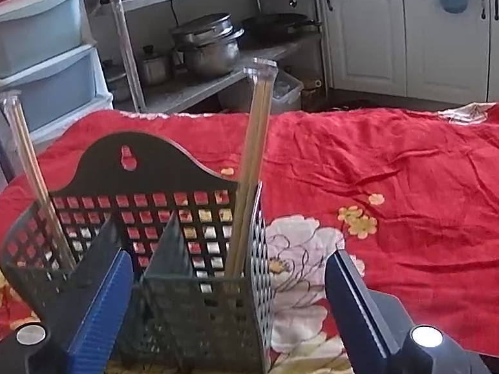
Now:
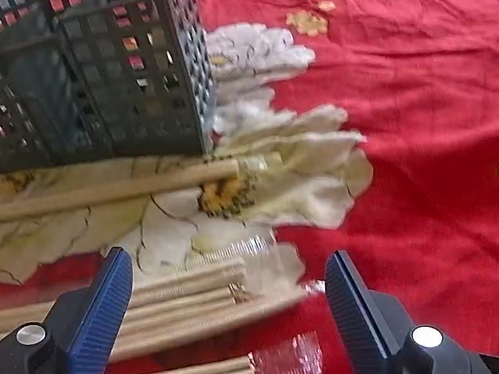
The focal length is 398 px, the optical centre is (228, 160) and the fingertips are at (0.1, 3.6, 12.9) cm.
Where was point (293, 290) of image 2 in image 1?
out of view
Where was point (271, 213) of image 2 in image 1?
out of view
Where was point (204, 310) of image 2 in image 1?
out of view
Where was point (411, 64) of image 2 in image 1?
[450, 281]
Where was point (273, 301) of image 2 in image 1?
out of view
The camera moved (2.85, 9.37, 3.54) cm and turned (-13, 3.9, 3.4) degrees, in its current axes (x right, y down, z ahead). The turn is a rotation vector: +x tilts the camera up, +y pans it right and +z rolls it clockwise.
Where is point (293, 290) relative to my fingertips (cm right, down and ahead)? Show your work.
Match in image 1: out of view, so can't triangulate
Depth by eye ≈ 16.3 cm
Right of the camera ≈ 2.8 cm
Down from the camera ≈ 5.6 cm
Offset = (right, down, depth) - fingertips = (2.8, 5.6, 16.3) - (0.1, 3.6, 12.9) = (2.7, 2.0, 3.4) cm
If I closed now, would that point be between the fingertips? no
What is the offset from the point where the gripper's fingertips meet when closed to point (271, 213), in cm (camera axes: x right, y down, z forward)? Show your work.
Match in image 1: out of view, so can't triangulate
Depth by eye ≈ 19.9 cm
Right of the camera = (x - centre x) * depth / focal length = (271 - 228) * 19.9 / 398 = 2.1 cm
Down from the camera = (y - centre y) * depth / focal length = (213 - 160) * 19.9 / 398 = 2.6 cm
Offset = (right, down, depth) - fingertips = (2.1, 2.6, 19.9) - (0.1, 3.6, 12.9) = (2.0, -1.0, 7.0) cm
If I closed now, would that point be between the fingertips? no
